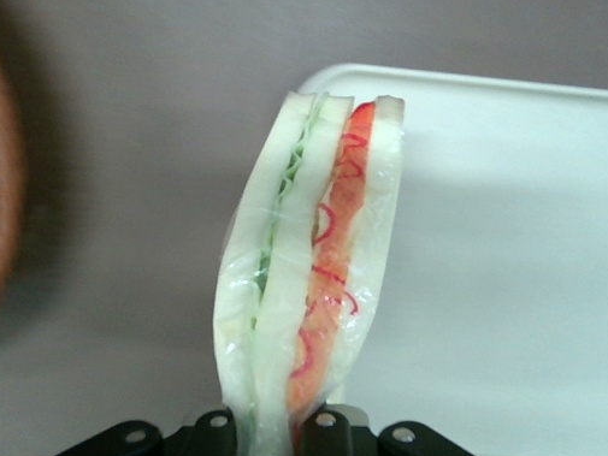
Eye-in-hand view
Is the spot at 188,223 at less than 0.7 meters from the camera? Yep.
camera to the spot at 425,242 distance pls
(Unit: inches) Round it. Close to 11 inches.
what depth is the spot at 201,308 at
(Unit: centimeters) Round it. Roughly 30 centimeters from the viewpoint.
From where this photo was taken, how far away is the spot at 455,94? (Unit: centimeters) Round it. Approximately 25 centimeters.
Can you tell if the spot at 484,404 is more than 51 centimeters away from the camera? Nope.
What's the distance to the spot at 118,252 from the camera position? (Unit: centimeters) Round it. Depth: 29 centimeters.
